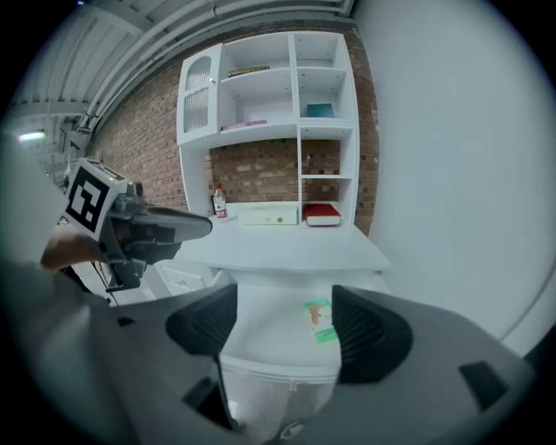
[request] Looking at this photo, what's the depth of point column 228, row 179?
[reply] approx. 98.0 cm
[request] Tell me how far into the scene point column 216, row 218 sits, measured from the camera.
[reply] approx. 87.7 cm
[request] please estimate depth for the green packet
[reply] approx. 30.7 cm
